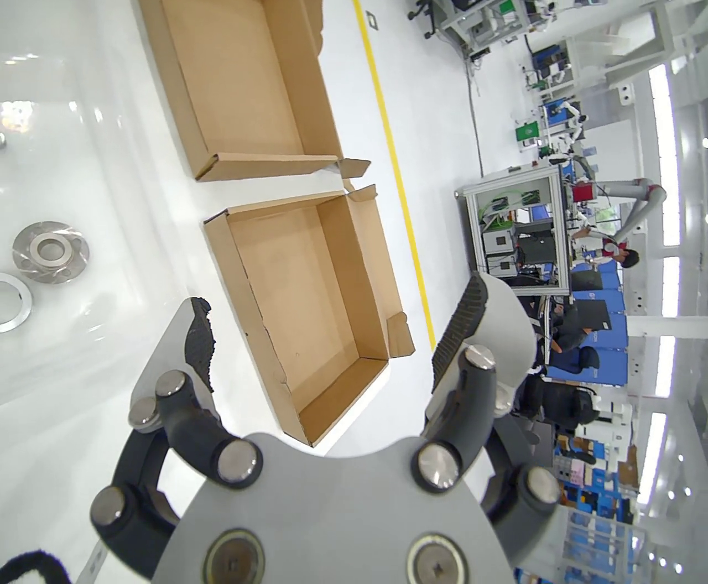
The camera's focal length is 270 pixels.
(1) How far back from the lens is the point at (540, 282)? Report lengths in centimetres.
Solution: approximately 292cm
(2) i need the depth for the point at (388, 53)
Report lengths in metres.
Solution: approximately 2.07m
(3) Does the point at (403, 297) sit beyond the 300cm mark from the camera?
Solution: no
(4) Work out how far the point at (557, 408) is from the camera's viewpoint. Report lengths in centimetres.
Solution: approximately 308cm
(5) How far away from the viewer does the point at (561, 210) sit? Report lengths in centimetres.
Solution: approximately 242cm
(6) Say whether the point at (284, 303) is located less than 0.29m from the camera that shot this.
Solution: no
